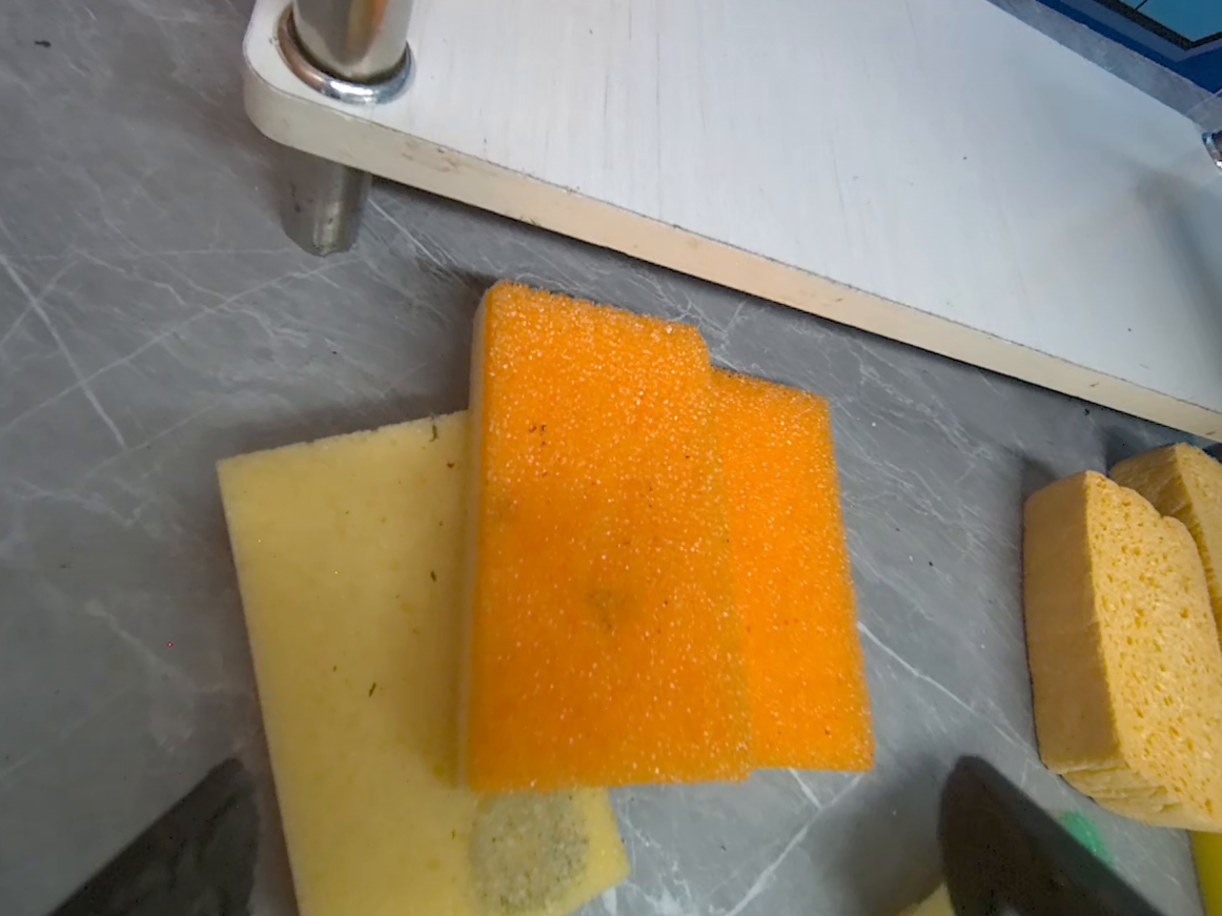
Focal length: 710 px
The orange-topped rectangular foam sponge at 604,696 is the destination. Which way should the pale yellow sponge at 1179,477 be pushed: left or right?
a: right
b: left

b: left

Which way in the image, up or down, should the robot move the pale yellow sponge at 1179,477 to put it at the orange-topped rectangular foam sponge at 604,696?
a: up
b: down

b: down

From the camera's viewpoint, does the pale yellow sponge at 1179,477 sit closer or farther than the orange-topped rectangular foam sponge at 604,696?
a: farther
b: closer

a: farther

